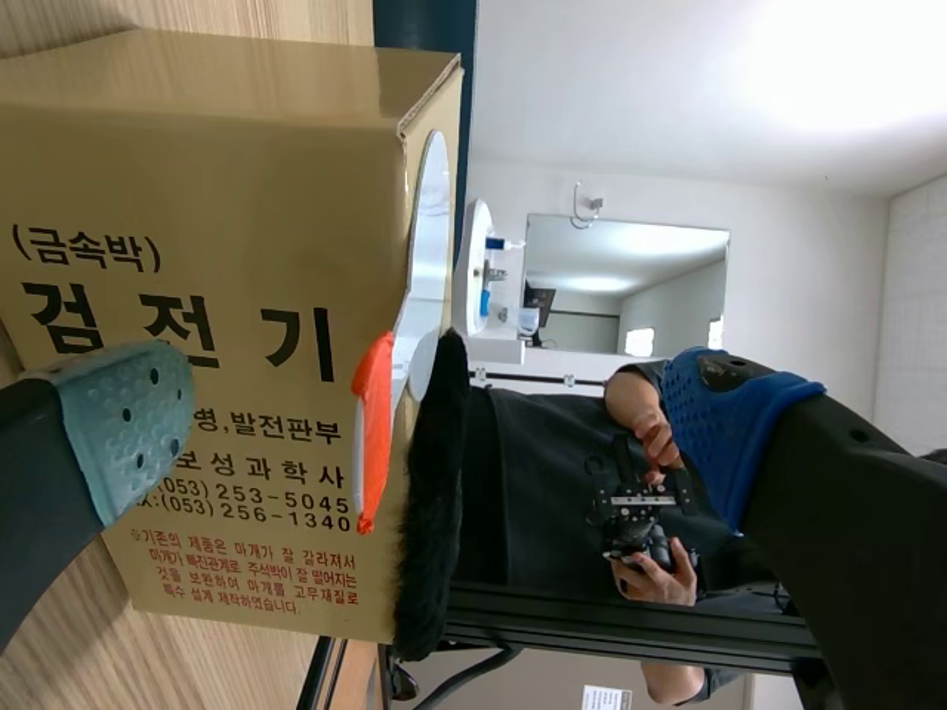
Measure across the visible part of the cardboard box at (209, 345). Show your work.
Real span ≈ 19.2 cm
Opposite edges: (189, 614), (233, 39)
Span in pixels = √((233 - 189)² + (614 - 39)²) = 577 px
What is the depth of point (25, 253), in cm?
12.8
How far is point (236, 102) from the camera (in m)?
0.11
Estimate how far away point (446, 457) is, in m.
0.16
